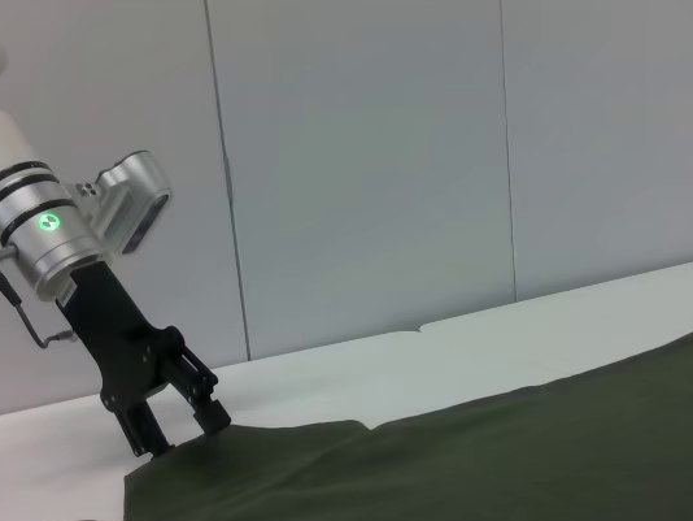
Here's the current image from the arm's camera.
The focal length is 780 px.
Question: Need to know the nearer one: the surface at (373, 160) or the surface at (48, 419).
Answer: surface at (48, 419)

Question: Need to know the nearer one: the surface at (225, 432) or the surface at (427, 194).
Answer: surface at (225, 432)

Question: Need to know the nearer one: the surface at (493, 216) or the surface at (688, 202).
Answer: surface at (493, 216)

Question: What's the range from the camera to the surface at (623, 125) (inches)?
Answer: 45.0

